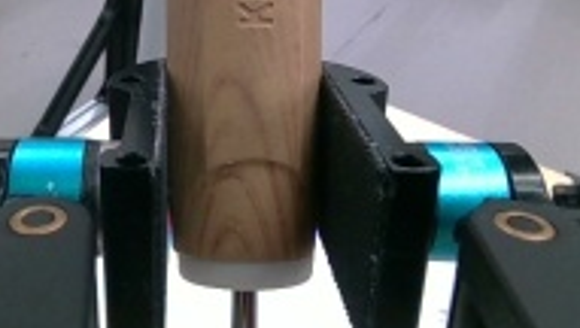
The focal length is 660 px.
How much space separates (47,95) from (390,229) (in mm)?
1772

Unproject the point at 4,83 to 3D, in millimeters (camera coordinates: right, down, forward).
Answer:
(-788, -217, 1716)

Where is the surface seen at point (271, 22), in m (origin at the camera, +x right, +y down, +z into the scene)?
(-0.003, -0.021, 0.096)

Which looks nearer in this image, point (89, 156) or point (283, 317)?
point (89, 156)

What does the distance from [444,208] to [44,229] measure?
48mm

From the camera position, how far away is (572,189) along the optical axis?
0.54 meters

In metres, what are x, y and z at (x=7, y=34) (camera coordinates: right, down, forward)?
(-0.868, -0.392, 1.898)

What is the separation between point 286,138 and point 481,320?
37 mm

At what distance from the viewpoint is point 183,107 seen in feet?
0.33

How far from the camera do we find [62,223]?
6.9cm

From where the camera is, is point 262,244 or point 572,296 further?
point 262,244

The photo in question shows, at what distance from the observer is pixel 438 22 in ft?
8.13

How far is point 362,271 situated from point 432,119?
192.8 cm

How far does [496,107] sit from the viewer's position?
2.09 metres

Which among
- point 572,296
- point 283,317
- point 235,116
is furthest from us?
point 283,317

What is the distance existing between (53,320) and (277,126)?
0.05 m

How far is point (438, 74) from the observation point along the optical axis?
86.11 inches

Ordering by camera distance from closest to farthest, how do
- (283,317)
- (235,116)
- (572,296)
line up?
(572,296)
(235,116)
(283,317)

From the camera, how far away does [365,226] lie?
0.09m

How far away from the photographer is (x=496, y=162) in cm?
8.9

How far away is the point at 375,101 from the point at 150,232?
0.128ft

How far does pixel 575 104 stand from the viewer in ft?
7.21

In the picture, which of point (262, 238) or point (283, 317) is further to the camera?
point (283, 317)
